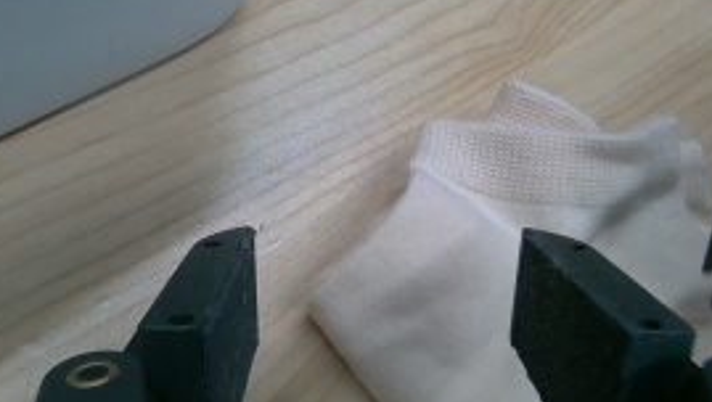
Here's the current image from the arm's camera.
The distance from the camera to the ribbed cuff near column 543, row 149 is 13.2 centimetres.
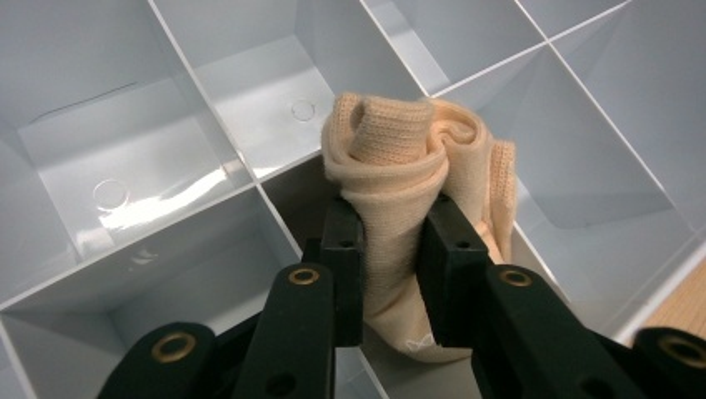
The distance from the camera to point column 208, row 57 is 15.9 centimetres.
